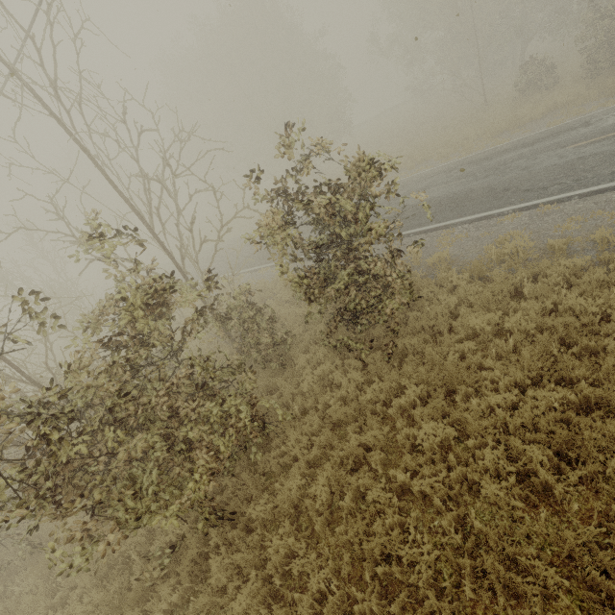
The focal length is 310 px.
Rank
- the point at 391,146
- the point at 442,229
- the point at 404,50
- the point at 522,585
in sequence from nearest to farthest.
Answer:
the point at 522,585 → the point at 442,229 → the point at 391,146 → the point at 404,50

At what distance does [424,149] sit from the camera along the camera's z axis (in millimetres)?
19500

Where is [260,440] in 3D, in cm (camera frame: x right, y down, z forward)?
(-98, 279, 646)

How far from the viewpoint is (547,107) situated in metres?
15.9

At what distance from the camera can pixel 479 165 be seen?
14070 mm

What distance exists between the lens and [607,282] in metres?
6.77

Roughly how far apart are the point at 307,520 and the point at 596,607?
4101 millimetres

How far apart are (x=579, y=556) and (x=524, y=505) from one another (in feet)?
2.29

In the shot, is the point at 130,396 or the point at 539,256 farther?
the point at 539,256

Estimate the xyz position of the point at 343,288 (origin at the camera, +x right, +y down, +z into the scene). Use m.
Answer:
(0.75, -0.39, 6.44)

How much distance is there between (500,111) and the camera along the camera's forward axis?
1919cm

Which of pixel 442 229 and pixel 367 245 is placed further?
pixel 442 229

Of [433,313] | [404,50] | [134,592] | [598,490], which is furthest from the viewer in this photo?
[404,50]

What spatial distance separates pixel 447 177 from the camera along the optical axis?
48.6 ft

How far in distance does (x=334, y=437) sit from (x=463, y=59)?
33.8 meters

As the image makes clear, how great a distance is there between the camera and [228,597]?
17.5 ft

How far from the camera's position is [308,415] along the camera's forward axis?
740 cm

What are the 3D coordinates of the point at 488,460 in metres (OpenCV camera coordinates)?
(2.81, 2.38, 4.78)

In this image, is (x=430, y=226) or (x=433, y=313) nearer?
(x=433, y=313)

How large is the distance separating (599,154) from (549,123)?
6.01 m

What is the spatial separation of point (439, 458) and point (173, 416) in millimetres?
4906

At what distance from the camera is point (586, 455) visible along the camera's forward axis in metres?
4.51

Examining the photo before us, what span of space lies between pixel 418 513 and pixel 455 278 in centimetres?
597
